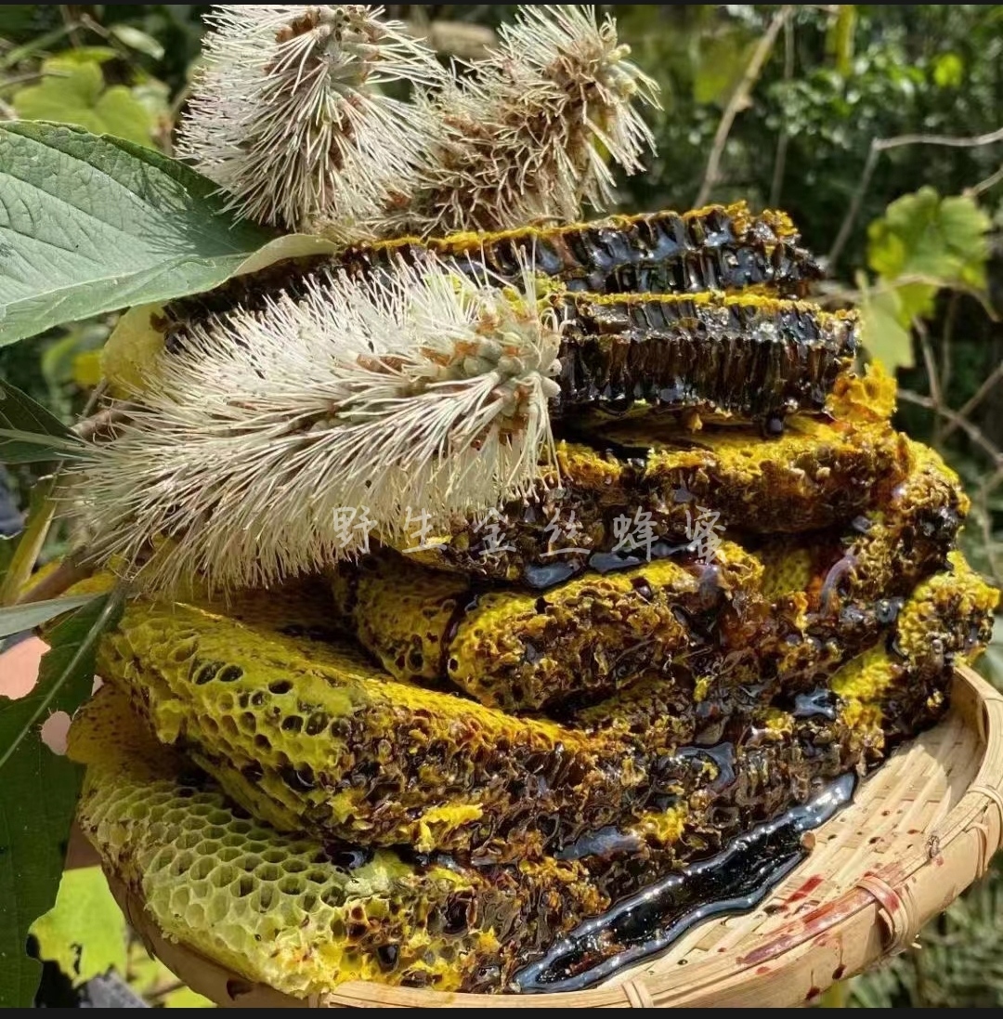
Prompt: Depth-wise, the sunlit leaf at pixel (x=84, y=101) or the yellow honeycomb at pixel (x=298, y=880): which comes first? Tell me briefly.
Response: The yellow honeycomb, it seems.

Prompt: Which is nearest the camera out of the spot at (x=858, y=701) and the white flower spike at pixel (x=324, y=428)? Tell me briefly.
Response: The white flower spike at pixel (x=324, y=428) is nearer.

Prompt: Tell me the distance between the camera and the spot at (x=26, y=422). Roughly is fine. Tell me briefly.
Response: Roughly 32 cm from the viewpoint.

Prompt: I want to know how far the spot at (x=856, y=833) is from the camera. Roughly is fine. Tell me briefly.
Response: It's 37 cm away.

